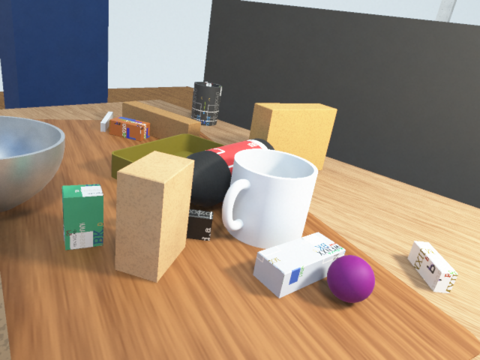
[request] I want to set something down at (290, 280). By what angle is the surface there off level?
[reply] 90°.
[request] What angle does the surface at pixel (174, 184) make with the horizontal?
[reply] 90°.
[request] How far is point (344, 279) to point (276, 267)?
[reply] 6 cm.
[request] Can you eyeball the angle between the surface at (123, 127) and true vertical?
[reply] 0°.
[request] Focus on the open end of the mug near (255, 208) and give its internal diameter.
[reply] 8 cm.
